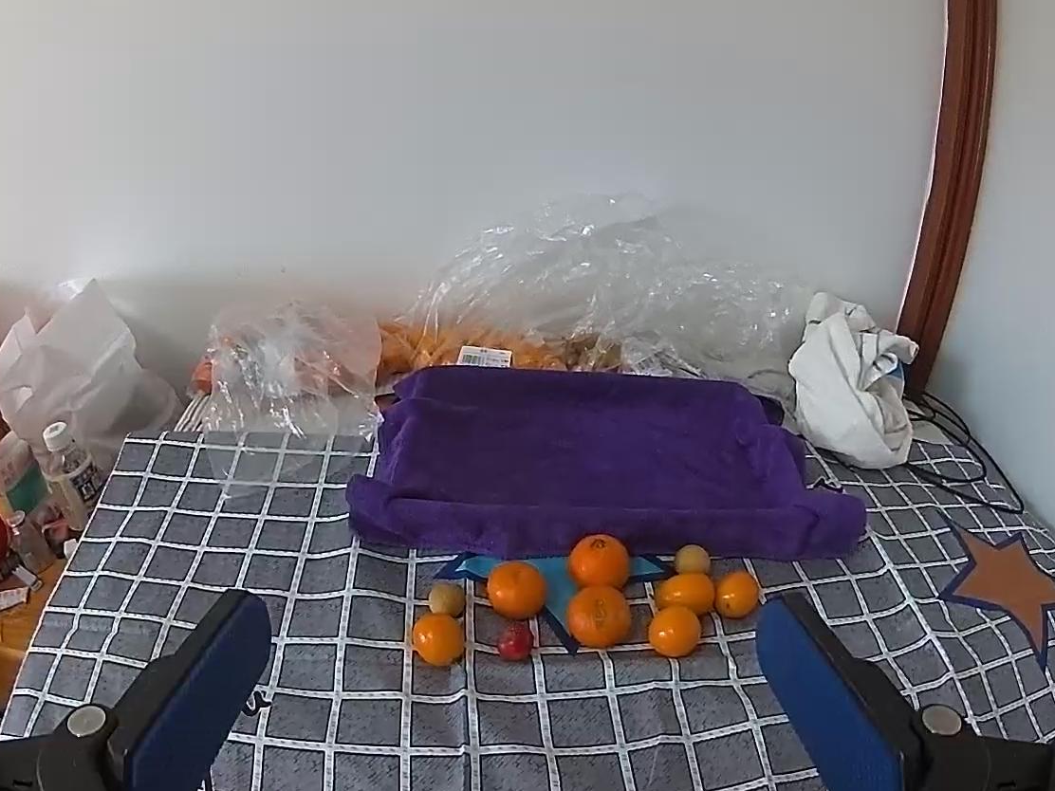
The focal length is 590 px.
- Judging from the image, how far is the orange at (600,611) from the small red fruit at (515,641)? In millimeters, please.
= 56
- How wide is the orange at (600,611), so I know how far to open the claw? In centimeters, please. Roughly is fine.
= 4
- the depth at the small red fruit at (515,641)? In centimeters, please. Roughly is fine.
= 34
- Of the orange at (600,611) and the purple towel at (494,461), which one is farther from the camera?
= purple towel
